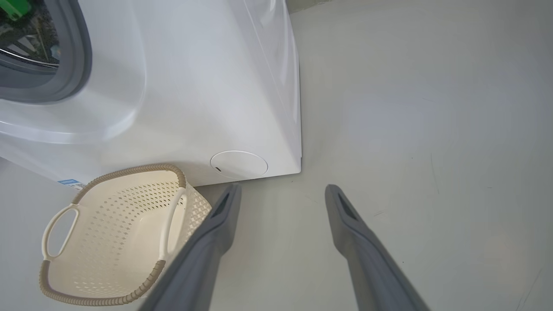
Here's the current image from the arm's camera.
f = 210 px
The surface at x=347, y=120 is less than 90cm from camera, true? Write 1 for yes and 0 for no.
1
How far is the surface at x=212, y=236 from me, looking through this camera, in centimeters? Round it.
7cm
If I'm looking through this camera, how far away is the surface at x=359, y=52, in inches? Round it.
23in
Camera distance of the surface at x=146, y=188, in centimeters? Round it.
45cm
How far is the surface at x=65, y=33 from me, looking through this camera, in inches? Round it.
8in
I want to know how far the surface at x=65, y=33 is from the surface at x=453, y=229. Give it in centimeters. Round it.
55cm
